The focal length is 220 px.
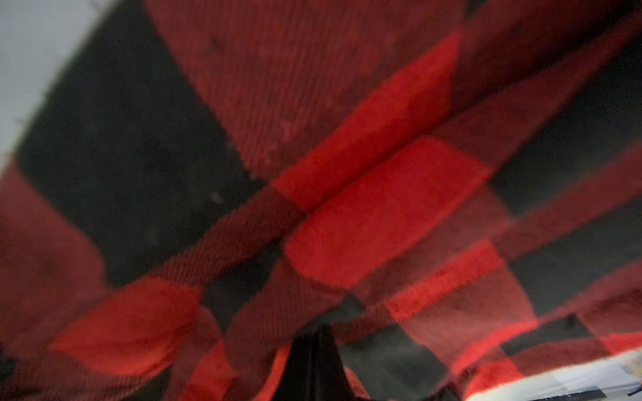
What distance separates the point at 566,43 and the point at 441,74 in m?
0.03

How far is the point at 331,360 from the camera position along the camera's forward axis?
2.66 inches

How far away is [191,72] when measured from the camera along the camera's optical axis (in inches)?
1.93

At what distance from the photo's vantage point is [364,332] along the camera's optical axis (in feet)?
0.30

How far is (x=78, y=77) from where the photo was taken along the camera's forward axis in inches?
1.80

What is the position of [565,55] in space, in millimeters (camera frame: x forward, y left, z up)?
(53, -58, 31)

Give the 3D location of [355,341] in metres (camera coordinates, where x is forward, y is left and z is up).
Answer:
(0.092, -0.016, -0.055)

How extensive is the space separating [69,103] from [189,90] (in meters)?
0.02

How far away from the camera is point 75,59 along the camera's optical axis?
0.04 metres

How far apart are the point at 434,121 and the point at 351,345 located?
0.277 ft

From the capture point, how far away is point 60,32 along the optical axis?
4.2cm

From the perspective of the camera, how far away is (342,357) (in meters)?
0.09

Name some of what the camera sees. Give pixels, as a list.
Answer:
- shirt (382, 208)

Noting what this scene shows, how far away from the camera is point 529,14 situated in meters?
0.05
